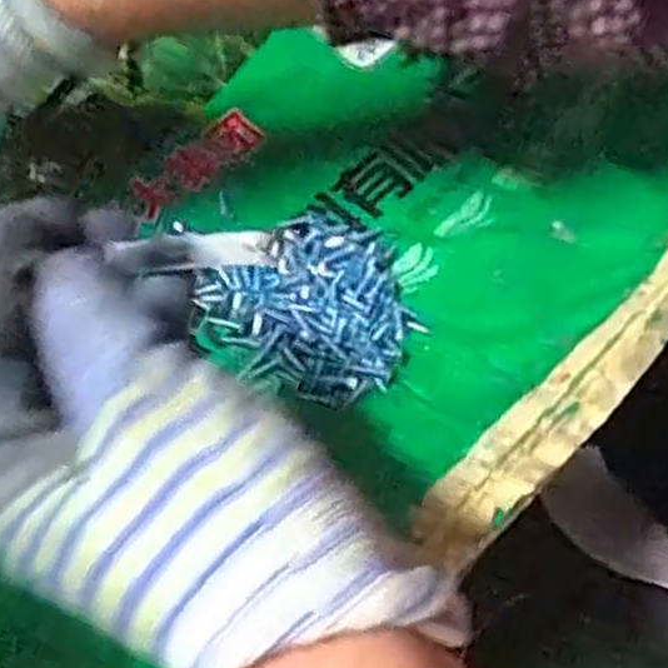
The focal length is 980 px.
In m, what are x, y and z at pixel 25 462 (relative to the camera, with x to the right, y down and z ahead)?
(-0.066, 0.027, 0.203)

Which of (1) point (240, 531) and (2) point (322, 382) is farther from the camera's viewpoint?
(2) point (322, 382)

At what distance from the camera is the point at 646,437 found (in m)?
0.71

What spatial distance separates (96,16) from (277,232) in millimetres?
126

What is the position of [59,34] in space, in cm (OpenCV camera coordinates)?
(-8.3, -9.0, 28.8)

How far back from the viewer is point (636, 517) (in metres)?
0.71

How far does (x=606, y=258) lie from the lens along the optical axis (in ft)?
1.30

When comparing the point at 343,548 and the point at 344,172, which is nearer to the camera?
the point at 343,548

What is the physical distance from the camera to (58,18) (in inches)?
11.28

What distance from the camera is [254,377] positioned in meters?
0.36

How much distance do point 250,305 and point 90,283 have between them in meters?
0.16

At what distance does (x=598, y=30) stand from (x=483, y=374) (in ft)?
0.42

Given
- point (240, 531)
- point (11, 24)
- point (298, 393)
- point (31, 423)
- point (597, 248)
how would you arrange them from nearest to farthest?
point (240, 531) < point (31, 423) < point (11, 24) < point (298, 393) < point (597, 248)

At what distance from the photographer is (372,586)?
0.629 ft

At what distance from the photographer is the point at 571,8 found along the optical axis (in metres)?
0.30

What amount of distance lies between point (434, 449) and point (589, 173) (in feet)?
0.49

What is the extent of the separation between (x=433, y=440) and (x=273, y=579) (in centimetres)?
16.7

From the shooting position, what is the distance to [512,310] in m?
0.39

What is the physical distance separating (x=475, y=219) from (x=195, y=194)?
11.7 centimetres

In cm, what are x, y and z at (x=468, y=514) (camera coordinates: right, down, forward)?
(4.3, 5.8, 32.0)

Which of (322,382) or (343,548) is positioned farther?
(322,382)

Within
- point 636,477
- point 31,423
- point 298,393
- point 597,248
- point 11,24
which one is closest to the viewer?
point 31,423

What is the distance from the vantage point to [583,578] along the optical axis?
29.91 inches
